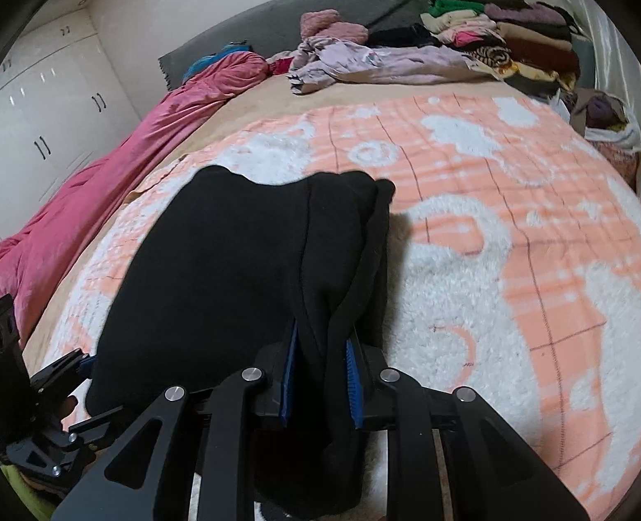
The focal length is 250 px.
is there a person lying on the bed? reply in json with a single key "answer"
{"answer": "no"}

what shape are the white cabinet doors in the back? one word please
rectangular

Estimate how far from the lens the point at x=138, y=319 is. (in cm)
about 12.2 cm

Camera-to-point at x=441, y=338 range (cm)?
about 12.9 cm

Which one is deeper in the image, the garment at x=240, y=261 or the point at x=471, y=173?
the point at x=471, y=173

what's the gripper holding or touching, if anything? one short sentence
it's holding a folded piece of black fabric.

